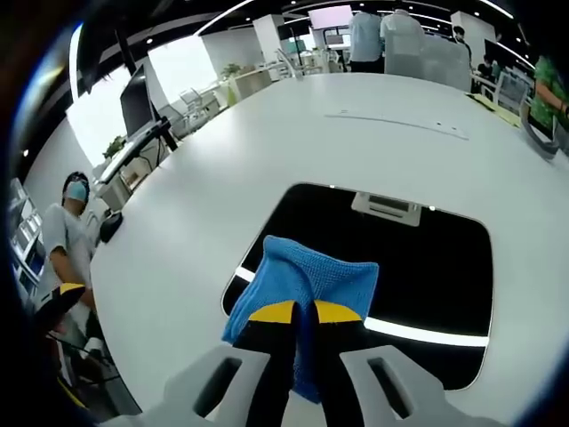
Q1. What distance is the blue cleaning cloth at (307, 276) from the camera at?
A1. 12.0 centimetres

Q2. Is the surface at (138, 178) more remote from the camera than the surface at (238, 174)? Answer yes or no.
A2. yes

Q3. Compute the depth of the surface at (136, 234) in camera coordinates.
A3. 26.2 centimetres

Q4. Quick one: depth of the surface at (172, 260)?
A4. 19.9 centimetres

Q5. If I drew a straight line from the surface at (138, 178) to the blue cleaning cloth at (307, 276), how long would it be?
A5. 442.3 centimetres

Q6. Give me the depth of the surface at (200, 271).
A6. 17.9 centimetres

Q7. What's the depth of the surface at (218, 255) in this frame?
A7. 18.7 centimetres

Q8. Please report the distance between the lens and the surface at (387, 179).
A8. 19.7 centimetres

